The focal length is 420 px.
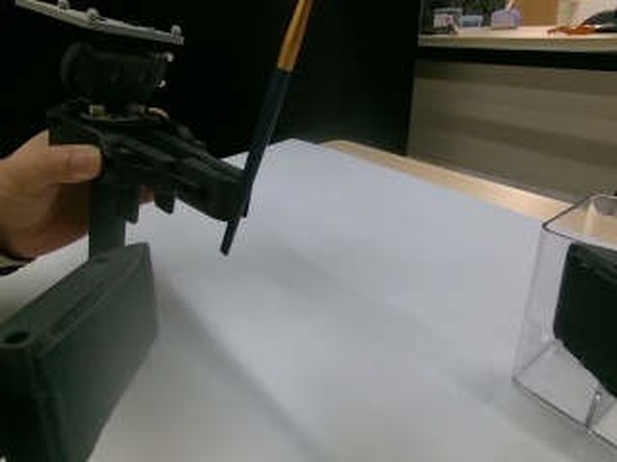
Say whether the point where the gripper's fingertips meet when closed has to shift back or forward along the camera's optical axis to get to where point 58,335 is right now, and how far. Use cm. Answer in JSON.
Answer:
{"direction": "back", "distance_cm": 5.4}

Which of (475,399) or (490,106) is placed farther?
(490,106)

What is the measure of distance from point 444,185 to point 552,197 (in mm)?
1183

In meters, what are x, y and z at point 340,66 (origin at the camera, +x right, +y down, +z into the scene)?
(0.094, -0.485, 1.226)

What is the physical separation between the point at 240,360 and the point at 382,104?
1252 millimetres

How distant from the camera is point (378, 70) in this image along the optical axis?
4.337 ft

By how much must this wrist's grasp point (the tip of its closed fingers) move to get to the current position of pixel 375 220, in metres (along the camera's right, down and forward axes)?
(0.058, -0.017, 0.319)

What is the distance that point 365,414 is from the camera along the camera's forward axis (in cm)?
22.7

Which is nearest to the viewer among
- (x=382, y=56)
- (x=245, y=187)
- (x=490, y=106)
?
(x=245, y=187)

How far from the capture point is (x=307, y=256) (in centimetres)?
37.7

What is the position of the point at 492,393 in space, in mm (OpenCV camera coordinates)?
(104, 92, 233)

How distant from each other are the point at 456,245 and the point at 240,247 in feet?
0.655

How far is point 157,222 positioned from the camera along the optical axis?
45.9 centimetres

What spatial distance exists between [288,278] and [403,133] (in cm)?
126.2

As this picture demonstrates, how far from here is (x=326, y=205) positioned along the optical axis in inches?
18.49

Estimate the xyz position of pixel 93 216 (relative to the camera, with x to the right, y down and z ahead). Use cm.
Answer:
(-14.1, -1.0, 27.7)

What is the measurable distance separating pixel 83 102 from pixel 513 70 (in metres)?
1.551

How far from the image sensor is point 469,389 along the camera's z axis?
23.6 cm

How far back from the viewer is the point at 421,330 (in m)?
0.283

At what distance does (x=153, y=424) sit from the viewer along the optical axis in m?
0.232

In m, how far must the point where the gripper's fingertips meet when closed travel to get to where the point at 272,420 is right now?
0.155

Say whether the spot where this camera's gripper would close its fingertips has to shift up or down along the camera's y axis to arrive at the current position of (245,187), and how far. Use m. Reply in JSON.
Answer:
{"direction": "up", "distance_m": 0.028}

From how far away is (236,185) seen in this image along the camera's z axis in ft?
0.697

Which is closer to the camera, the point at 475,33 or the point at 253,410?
the point at 253,410

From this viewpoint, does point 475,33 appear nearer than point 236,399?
No

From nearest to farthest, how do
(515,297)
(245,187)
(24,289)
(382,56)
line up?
(245,187) → (515,297) → (24,289) → (382,56)

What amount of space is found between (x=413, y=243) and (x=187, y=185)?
0.233m
